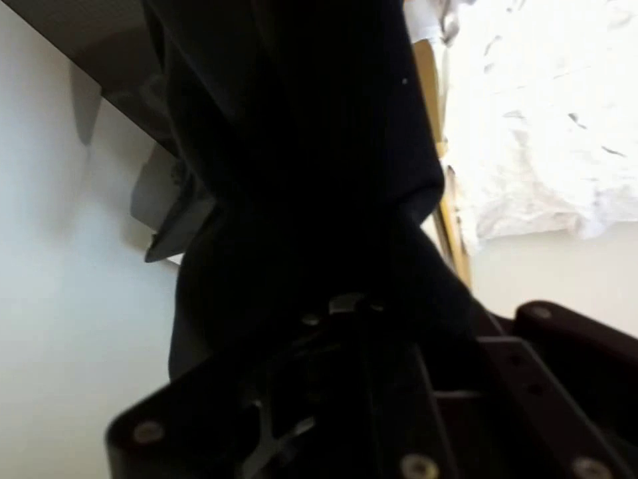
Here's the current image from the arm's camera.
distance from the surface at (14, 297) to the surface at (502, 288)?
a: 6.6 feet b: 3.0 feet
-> a
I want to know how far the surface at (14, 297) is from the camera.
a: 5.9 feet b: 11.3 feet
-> a
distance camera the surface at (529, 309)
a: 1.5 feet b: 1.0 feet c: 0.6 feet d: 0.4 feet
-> d
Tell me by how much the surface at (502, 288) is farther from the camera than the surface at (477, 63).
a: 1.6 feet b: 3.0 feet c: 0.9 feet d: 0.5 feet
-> b
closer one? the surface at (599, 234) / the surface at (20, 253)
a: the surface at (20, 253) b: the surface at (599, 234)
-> a
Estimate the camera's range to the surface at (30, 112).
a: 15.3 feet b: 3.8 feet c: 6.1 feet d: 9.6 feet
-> c
